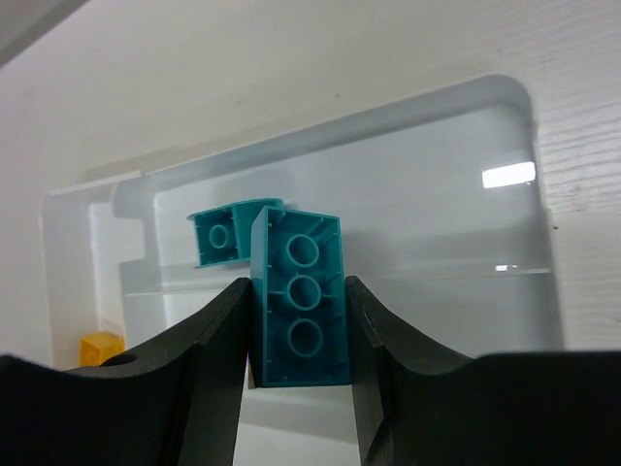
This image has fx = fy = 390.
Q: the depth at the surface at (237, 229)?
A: 20.5 cm.
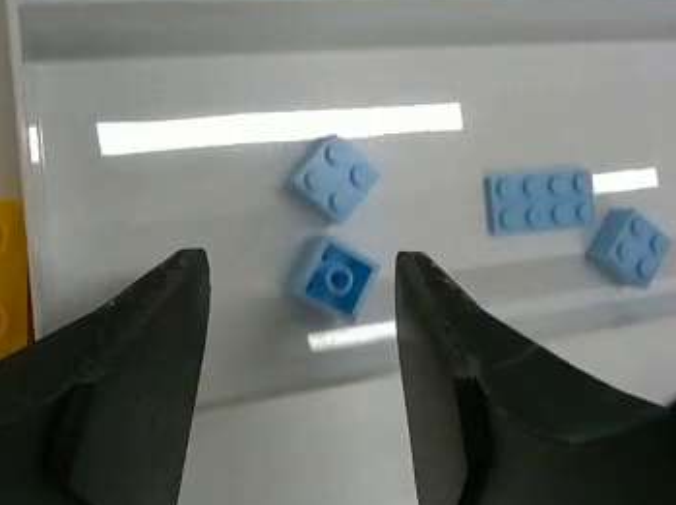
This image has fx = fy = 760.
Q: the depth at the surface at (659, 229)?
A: 20.7 cm.
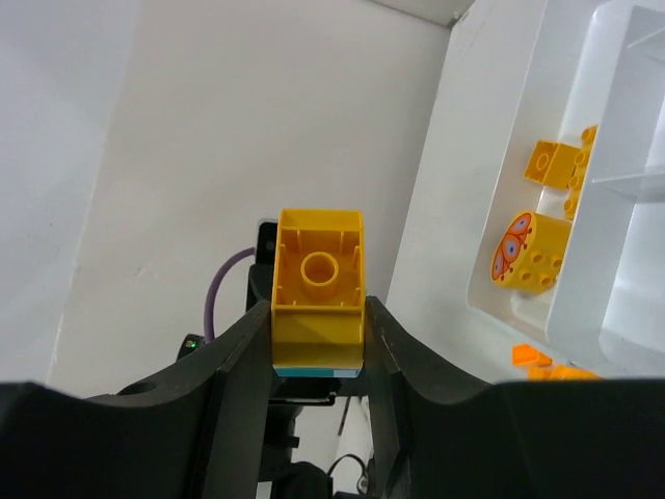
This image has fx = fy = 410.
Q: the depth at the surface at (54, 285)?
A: 76.5 cm.
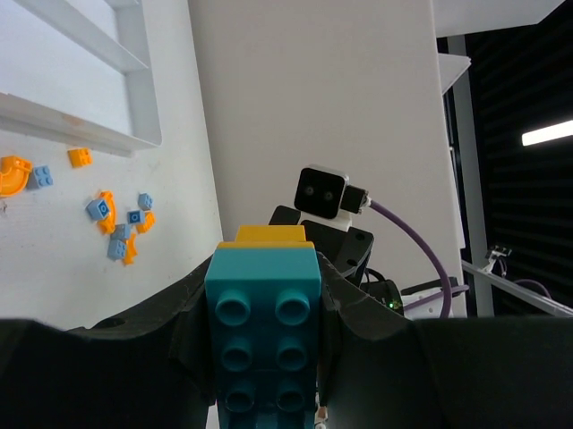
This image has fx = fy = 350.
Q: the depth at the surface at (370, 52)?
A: 78.6 cm.
